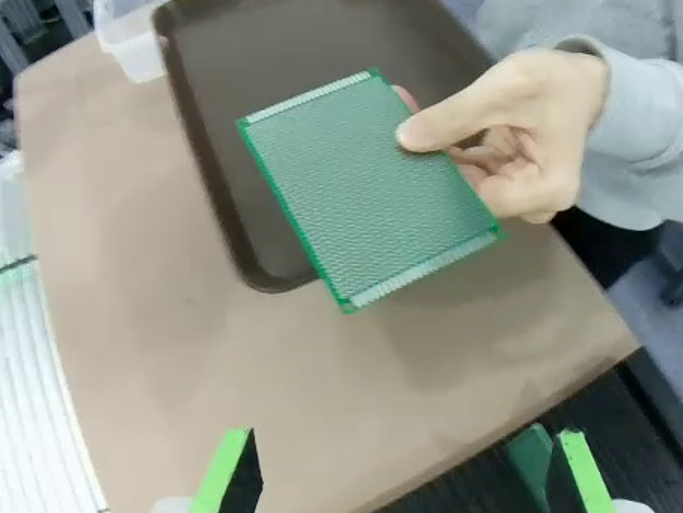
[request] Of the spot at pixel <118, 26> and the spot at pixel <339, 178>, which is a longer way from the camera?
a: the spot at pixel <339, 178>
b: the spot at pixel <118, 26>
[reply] b
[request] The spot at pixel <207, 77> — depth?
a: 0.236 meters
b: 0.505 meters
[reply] b
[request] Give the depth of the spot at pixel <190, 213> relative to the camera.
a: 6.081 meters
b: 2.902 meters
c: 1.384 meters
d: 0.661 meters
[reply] d
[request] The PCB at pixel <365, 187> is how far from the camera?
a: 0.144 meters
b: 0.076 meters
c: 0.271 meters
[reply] c
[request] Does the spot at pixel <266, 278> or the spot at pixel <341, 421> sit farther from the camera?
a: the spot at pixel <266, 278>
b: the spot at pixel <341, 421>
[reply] b
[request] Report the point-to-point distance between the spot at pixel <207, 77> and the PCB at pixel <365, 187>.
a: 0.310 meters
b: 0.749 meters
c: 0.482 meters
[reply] a
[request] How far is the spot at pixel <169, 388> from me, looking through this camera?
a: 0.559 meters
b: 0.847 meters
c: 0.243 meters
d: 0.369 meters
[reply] a
